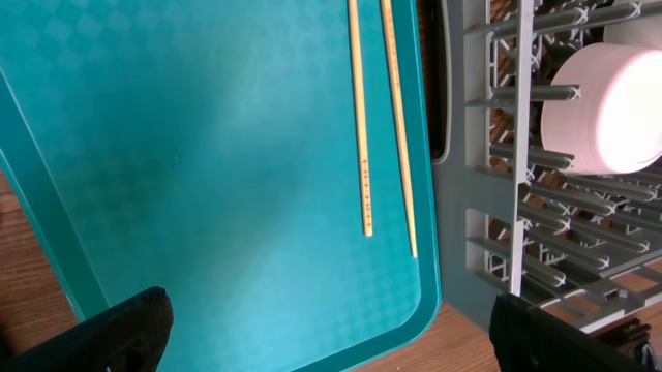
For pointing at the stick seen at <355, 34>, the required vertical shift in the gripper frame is up.
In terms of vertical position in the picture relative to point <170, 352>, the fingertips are further up.
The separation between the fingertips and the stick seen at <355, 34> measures 23 centimeters.
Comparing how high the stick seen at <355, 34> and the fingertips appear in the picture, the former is higher.
